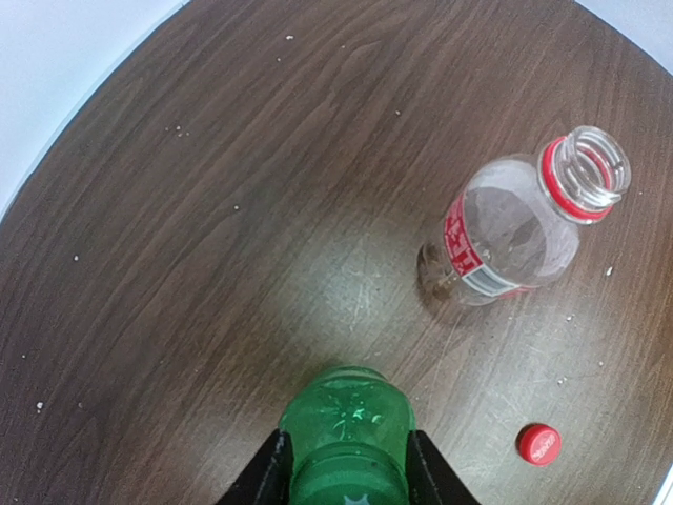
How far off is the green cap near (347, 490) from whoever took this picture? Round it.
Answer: Roughly 7 centimeters
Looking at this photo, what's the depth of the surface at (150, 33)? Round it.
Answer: Roughly 30 centimeters
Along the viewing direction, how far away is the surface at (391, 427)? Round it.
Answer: Roughly 11 centimeters
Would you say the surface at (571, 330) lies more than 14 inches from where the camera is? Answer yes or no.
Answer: No
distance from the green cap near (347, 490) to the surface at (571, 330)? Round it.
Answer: Roughly 24 centimeters
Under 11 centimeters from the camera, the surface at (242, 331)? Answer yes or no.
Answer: No
